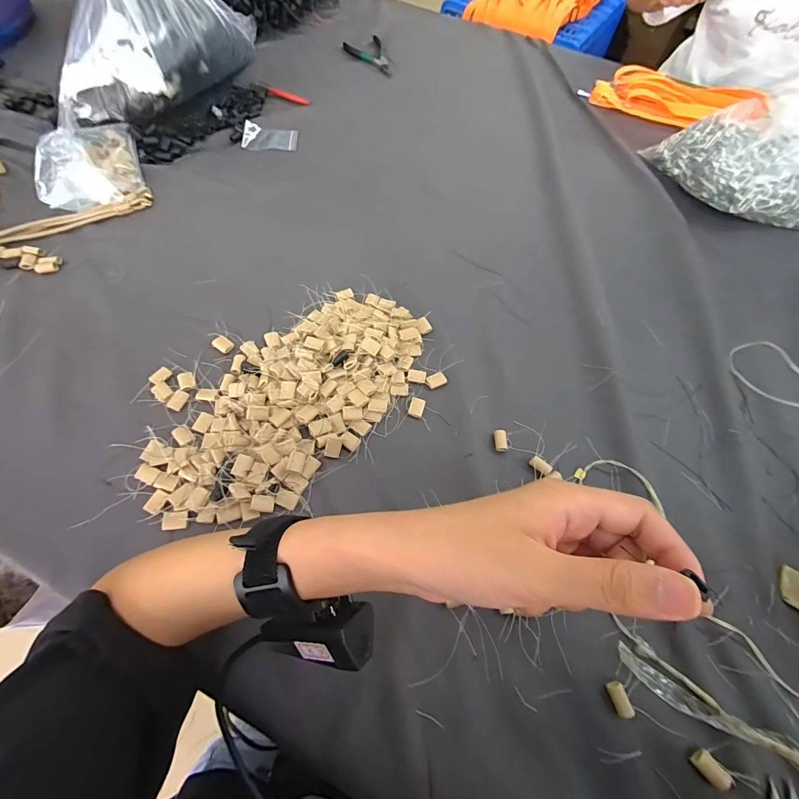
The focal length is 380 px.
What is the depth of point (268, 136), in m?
0.617
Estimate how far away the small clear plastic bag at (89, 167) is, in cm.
52.5
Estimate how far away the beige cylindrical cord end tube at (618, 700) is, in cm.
28.6
